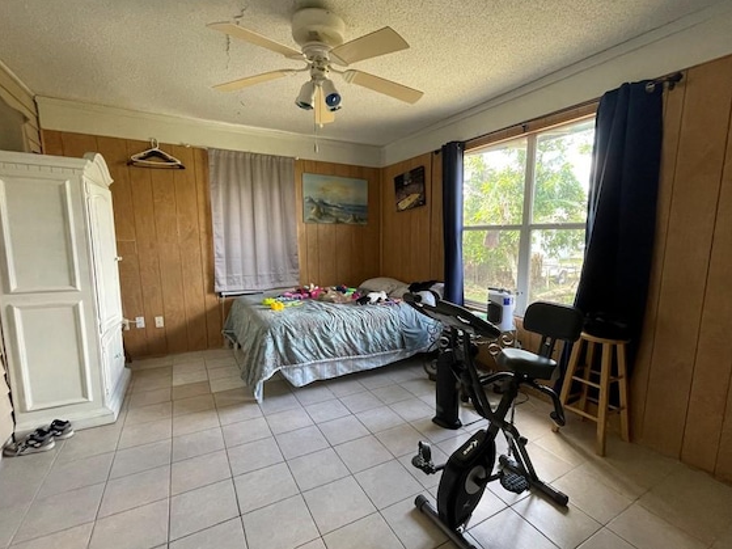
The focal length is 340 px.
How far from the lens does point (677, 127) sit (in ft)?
6.09

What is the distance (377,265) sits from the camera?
190 inches

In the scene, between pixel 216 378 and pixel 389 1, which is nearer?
pixel 389 1

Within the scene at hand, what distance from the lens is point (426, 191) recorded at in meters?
3.85

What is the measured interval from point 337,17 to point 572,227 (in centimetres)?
204

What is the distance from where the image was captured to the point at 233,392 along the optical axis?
9.26ft

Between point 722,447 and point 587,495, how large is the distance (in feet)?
2.59

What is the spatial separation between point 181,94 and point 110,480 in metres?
2.80

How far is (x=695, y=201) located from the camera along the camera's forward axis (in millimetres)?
1787

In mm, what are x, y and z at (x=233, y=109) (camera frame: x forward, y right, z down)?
(3260, -1214, -1517)

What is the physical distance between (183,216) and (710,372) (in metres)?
4.36

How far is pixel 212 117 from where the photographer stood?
350cm

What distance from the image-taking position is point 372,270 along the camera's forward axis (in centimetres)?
480

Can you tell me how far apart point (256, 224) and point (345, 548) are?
3297mm

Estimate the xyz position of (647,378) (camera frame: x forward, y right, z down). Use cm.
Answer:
(200, 170, 63)

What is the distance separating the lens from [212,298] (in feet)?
12.8

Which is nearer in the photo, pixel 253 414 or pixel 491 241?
pixel 253 414

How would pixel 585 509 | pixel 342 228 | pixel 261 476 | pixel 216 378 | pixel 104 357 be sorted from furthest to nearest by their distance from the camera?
1. pixel 342 228
2. pixel 216 378
3. pixel 104 357
4. pixel 261 476
5. pixel 585 509

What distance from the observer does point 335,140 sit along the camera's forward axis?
171 inches

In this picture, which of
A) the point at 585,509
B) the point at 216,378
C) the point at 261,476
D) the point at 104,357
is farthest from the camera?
the point at 216,378

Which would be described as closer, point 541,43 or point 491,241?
point 541,43

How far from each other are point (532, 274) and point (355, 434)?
1888 mm

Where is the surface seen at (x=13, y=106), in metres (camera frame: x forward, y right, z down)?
(2.61, -2.55, -1.21)
